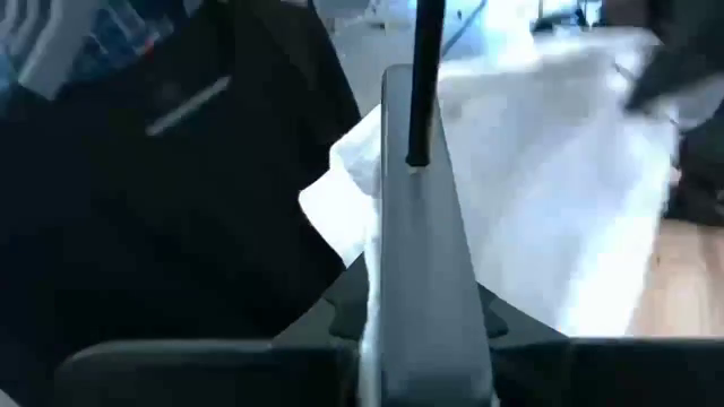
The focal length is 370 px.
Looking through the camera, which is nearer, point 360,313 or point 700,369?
point 700,369

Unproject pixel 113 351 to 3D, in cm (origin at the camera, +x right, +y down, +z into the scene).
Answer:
(-2.4, 1.4, 3.4)

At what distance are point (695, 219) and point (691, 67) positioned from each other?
0.488m

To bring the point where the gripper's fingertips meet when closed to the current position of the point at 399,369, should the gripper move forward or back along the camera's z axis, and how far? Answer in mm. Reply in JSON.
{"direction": "back", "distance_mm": 54}

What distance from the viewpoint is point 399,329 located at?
6.0cm

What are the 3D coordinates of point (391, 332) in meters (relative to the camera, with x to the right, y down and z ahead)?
(0.004, 0.021, 0.060)

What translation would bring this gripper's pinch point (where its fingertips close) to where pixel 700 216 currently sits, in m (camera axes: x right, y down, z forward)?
(0.526, -0.002, 0.468)

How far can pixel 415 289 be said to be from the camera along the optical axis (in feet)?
0.217

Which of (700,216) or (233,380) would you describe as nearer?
(233,380)

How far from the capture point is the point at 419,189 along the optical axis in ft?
0.294

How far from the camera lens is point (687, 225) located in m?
0.590

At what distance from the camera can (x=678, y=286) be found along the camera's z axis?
0.520 meters

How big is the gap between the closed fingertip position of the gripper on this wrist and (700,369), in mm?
78

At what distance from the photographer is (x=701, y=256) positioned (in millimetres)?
546

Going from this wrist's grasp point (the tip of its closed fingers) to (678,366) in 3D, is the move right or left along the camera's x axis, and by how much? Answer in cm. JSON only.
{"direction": "right", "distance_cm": 2.0}

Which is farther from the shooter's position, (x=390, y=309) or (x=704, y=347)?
(x=390, y=309)

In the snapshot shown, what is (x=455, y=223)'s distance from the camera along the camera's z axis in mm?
81

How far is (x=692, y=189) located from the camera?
1.856ft

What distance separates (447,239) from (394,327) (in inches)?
0.97

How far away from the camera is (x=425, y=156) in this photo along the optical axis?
95 millimetres

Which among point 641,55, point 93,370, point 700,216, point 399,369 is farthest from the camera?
point 700,216

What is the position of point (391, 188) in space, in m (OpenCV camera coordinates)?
(0.007, -0.004, 0.090)

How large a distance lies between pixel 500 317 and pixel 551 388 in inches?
0.99

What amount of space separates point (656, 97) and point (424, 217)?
0.249 meters

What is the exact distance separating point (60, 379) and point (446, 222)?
0.068 m

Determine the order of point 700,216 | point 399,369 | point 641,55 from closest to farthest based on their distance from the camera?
point 399,369 < point 641,55 < point 700,216
